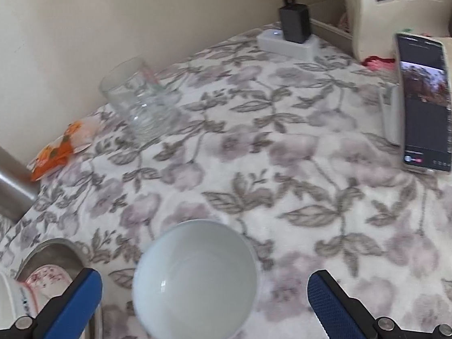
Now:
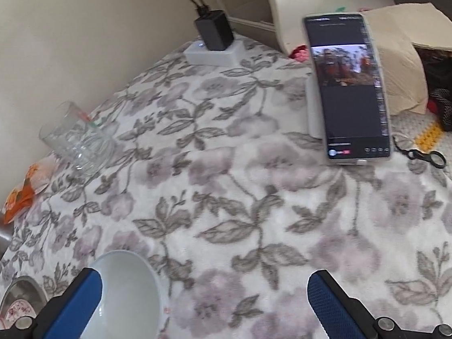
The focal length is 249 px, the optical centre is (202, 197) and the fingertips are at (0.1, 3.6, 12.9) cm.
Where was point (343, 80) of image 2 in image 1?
[423, 97]
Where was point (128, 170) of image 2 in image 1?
[197, 141]
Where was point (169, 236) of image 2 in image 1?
[248, 213]
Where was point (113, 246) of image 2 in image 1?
[175, 217]
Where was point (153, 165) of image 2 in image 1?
[229, 139]
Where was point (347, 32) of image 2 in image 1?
[430, 56]
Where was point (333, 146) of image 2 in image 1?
[409, 153]
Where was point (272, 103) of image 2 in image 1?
[349, 103]
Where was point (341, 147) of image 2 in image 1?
[415, 155]
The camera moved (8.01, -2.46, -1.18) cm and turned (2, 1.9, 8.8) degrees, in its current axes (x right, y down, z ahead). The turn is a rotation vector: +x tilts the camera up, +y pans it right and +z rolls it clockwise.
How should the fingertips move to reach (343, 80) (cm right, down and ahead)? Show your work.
Match in image 1: (423, 97)
Lens distortion: too large to triangulate
Estimated depth ≈ 20.0 cm
Right of the camera ≈ 14.1 cm
Down from the camera ≈ -11.7 cm
From the fingertips = (right, down, depth) − fingertips = (14.1, -11.7, 20.0) − (0.1, 3.6, 12.9) = (14.0, -15.3, 7.1) cm
Between the fingers? no
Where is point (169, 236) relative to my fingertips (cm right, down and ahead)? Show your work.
Match in image 1: (248, 213)
Lens distortion: small
Corrected for the turn = (248, 213) rotated by (-2, -1.9, -8.8) degrees = (242, 215)
Parallax in x = 242 − 169 = 73 px
Pixels from centre = 242 − 202 = 40 px
Depth = (focal length × move right − pixels from centre × move ahead) / parallax = (249 × 8.01 − 40 × (-1.18)) / 73 = (1994.49 − (-47.2)) / 73 = 2041.69 / 73 = 28.0 cm
Right of the camera = (x − centre x) × depth / focal length = (169 − 202) × 28.0 / 249 = -3.7 cm
Down from the camera = (y − centre y) × depth / focal length = (236 − 197) × 28.0 / 249 = 4.4 cm
From the fingertips = (right, down, depth) − fingertips = (-3.7, 4.4, 28.0) − (0.1, 3.6, 12.9) = (-3.8, 0.8, 15.1) cm
Between the fingers? no
